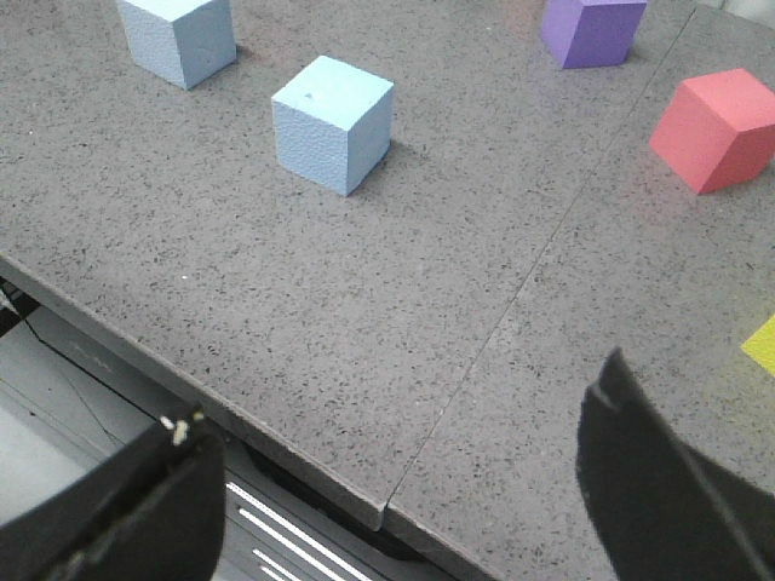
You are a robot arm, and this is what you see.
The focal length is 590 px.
**Question:** How far would the fingers have to move in a straight line to touch the red foam cube at pixel (715, 133)? Use a full sentence.
**Answer:** Measured at the fingertips, my distance to the red foam cube at pixel (715, 133) is 406 millimeters.

